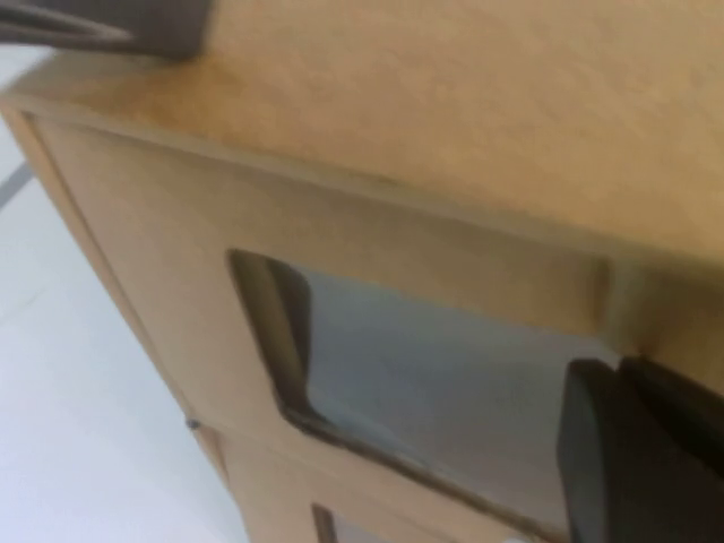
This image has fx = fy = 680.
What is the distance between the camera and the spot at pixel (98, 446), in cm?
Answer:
Relative to the camera, the spot at pixel (98, 446) sits at a depth of 46.4 centimeters.
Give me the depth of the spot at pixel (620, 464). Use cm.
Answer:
The spot at pixel (620, 464) is at a depth of 7.0 centimeters.
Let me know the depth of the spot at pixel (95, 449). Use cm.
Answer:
The distance between the lens and the spot at pixel (95, 449) is 46.2 centimeters.
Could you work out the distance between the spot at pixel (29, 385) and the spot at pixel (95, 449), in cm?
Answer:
Between the spot at pixel (29, 385) and the spot at pixel (95, 449), the distance is 9.4 centimeters.
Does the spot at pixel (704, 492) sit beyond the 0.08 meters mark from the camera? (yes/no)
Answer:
no
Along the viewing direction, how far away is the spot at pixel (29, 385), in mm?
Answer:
The camera is separated from the spot at pixel (29, 385) by 515 millimeters.
